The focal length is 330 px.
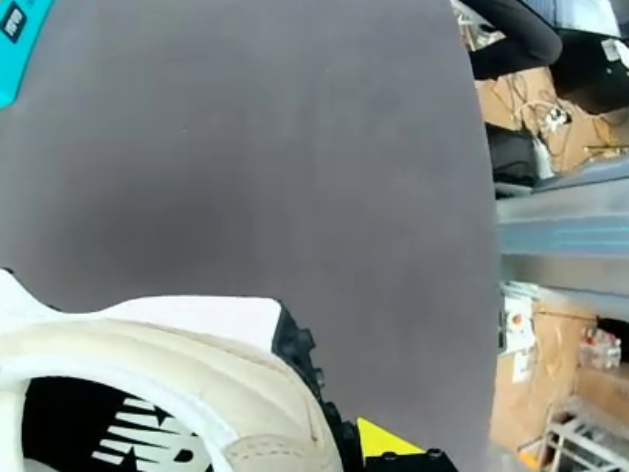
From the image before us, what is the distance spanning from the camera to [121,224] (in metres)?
0.30

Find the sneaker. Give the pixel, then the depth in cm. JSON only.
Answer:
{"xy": [118, 365], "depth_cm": 6.8}

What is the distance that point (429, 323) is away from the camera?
362 mm

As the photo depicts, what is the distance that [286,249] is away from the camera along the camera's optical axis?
0.34 metres

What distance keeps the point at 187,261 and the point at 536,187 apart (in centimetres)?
81.2

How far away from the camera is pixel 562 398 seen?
4.344 ft

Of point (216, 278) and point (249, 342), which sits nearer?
point (249, 342)

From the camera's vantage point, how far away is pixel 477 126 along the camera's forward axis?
0.40 metres

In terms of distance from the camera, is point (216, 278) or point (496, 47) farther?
point (496, 47)

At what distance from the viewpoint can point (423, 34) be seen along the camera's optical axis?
39.5 cm

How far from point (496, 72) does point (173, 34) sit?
1.11 m

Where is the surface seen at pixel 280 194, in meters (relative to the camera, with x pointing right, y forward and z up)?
(-0.035, 0.340, 0.043)

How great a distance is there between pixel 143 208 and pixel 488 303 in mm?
427

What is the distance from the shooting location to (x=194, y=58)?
0.33m

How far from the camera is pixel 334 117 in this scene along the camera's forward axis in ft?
1.18

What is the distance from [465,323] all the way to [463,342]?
0.080ft

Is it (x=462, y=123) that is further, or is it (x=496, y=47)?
(x=496, y=47)

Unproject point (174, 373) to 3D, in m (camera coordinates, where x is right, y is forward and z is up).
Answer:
(-0.034, 0.069, -0.031)
